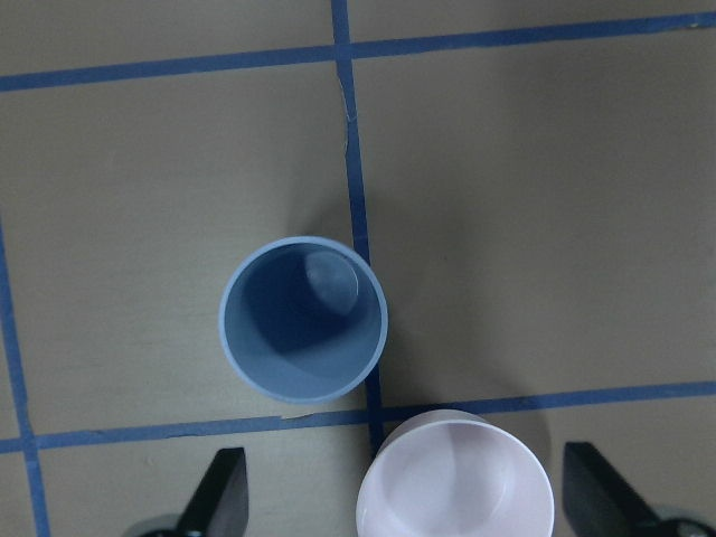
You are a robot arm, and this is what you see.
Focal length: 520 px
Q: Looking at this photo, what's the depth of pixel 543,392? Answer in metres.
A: 0.343 metres
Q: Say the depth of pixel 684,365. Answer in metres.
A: 0.340 metres
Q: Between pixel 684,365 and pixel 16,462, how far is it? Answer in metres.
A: 0.455 metres
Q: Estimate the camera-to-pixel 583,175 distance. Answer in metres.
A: 0.325 metres
